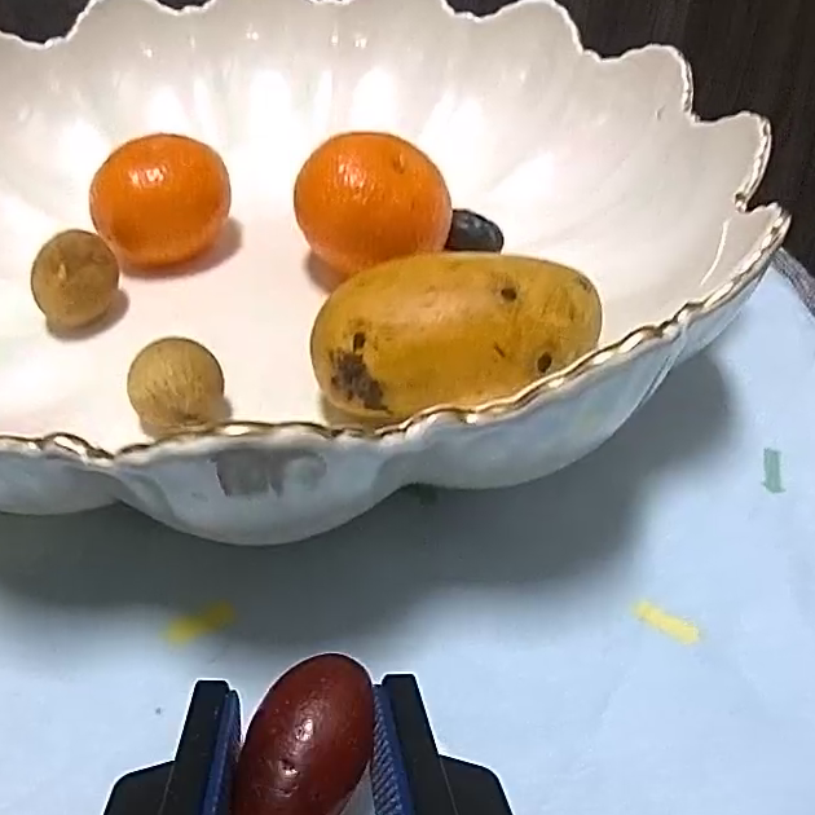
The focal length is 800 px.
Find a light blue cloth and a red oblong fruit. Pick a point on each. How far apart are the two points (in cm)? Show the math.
Light blue cloth: at (703, 743), depth ≈ 13.8 cm
Red oblong fruit: at (307, 748), depth ≈ 10.7 cm
Gap across the image ≈ 7.9 cm
Depth gap = 13.8 - 10.7 = 3.1 cm
Distance = √(gap across the image² + depth gap²) = √(7.9² + 3.1²) = 8.5 cm
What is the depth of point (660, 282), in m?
0.19
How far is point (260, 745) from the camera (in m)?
0.11
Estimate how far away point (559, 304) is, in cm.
16.9
